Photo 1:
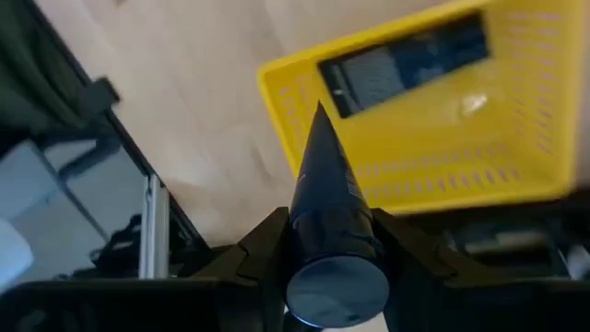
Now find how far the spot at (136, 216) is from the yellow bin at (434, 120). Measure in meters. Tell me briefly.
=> The distance is about 0.344 m.
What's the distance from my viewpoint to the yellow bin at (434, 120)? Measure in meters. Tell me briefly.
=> Its depth is about 0.215 m.
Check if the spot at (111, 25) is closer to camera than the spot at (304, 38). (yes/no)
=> No.
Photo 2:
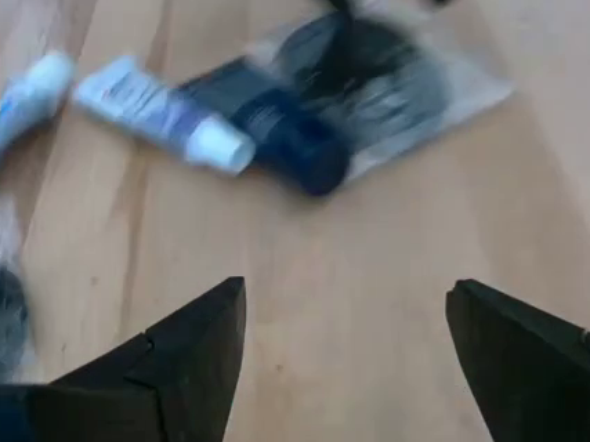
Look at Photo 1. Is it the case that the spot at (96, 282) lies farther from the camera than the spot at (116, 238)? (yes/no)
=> No.
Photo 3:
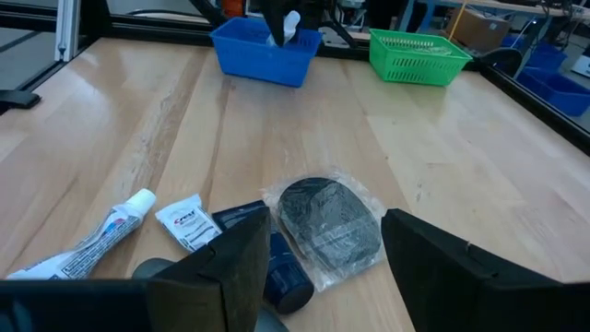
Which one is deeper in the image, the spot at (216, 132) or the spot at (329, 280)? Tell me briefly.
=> The spot at (216, 132) is the more distant one.
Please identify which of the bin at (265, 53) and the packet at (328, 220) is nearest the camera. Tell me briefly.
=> Going with the packet.
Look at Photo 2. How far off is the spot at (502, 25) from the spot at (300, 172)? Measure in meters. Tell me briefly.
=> Straight line: 0.169 m.
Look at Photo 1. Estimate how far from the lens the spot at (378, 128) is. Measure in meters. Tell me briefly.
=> I'd estimate 0.230 m.
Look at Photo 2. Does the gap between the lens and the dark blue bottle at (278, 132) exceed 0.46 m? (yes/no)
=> No.
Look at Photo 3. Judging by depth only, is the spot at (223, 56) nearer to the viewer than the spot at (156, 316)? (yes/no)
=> No.
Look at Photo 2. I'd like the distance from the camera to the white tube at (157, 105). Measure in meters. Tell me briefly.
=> Roughly 0.200 m from the viewpoint.
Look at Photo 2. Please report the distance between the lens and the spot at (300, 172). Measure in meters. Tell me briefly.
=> Around 0.178 m.
